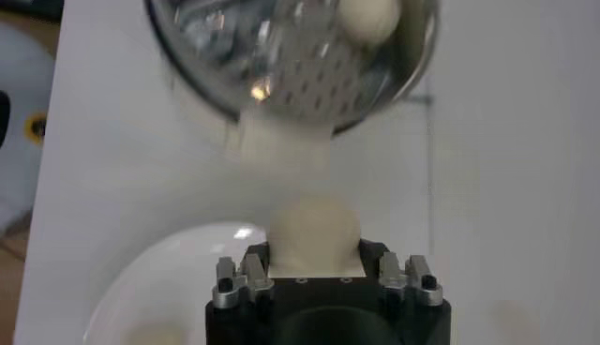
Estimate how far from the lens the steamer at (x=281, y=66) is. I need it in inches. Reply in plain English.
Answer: Looking through the camera, the steamer at (x=281, y=66) is about 13 in away.
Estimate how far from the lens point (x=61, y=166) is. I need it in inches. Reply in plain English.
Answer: Looking through the camera, point (x=61, y=166) is about 15 in away.
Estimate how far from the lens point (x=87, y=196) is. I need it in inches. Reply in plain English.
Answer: Looking through the camera, point (x=87, y=196) is about 15 in away.
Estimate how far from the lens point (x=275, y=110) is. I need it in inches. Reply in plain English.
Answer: Looking through the camera, point (x=275, y=110) is about 13 in away.
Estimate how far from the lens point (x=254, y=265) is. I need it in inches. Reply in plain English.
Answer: Looking through the camera, point (x=254, y=265) is about 7 in away.
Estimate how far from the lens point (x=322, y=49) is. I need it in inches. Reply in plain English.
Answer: Looking through the camera, point (x=322, y=49) is about 14 in away.
